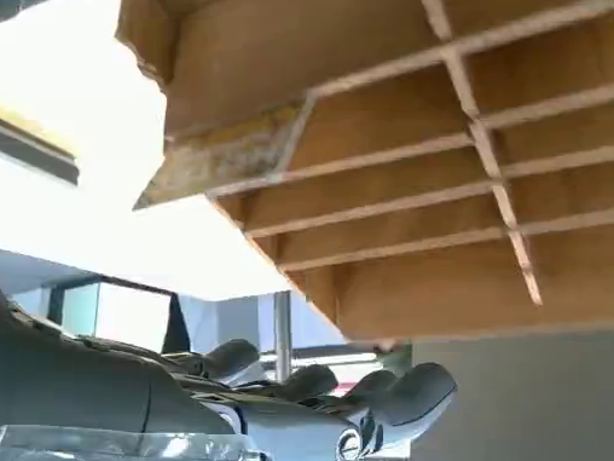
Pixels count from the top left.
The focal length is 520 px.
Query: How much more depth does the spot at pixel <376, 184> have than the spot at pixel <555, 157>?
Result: 0.031 meters
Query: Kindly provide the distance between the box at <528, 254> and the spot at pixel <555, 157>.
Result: 0.051 meters
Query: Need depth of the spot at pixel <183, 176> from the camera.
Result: 0.159 meters
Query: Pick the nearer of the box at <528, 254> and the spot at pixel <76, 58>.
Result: the box at <528, 254>
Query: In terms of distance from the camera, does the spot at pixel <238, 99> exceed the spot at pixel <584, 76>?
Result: yes
